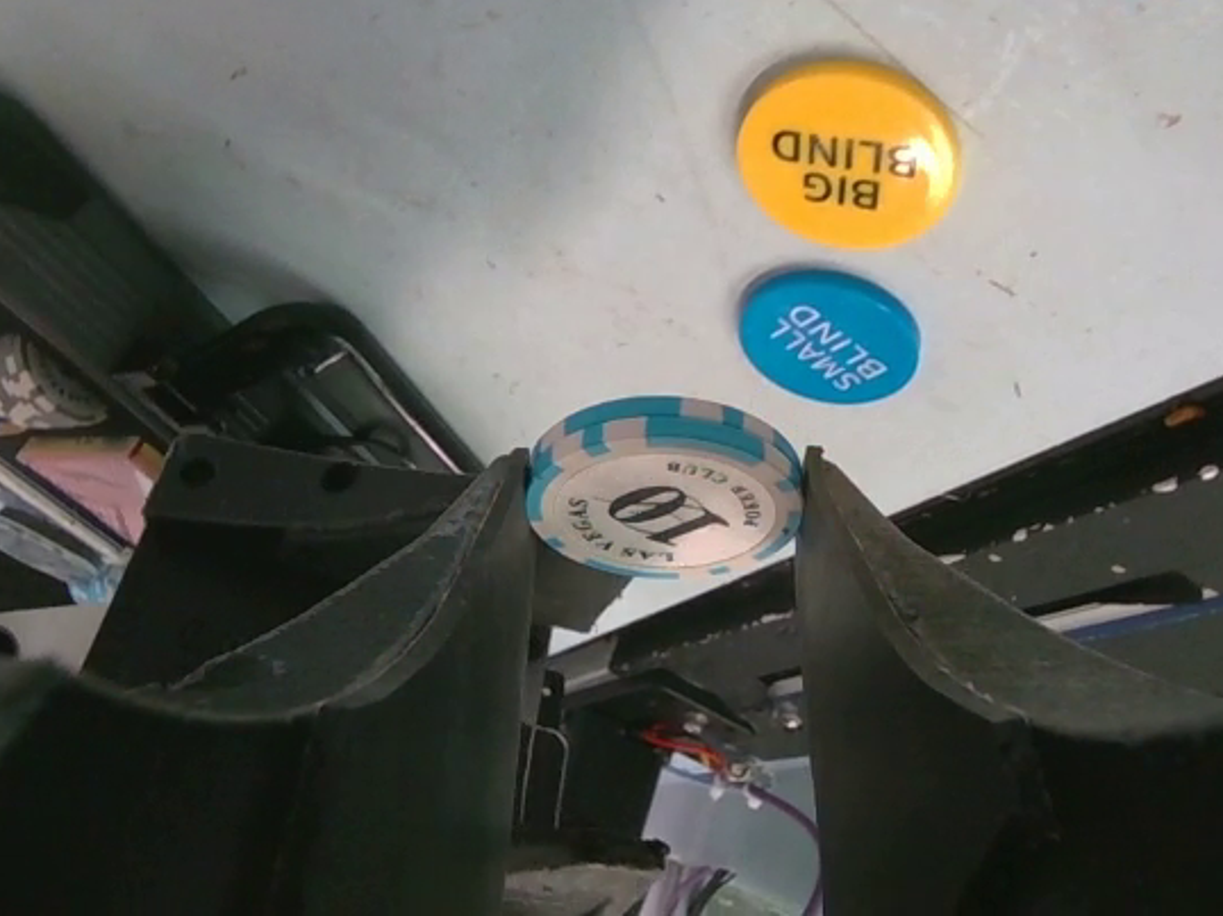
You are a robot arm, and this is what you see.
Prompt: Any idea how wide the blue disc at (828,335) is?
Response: roughly 4.9 centimeters

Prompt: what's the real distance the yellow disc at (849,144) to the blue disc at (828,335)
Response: roughly 6.5 centimeters

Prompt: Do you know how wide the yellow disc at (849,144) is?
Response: roughly 4.9 centimeters

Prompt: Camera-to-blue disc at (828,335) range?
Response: roughly 26.6 centimeters

